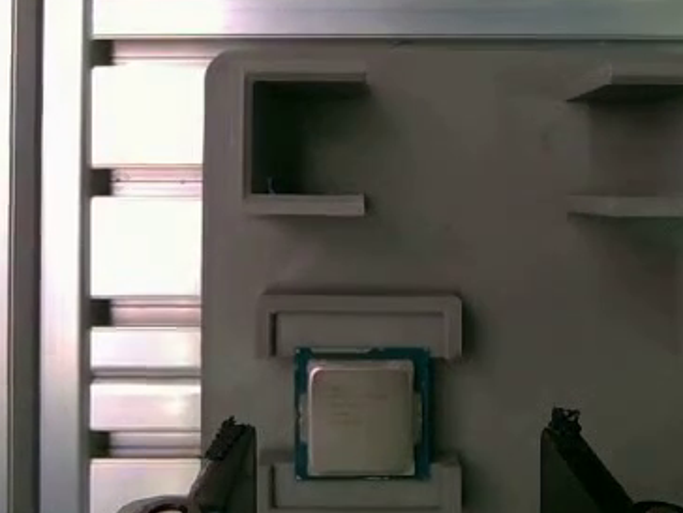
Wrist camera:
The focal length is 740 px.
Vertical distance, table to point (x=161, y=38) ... 0.0 cm.
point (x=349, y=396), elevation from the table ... 1.5 cm.
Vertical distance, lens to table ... 22.4 cm.
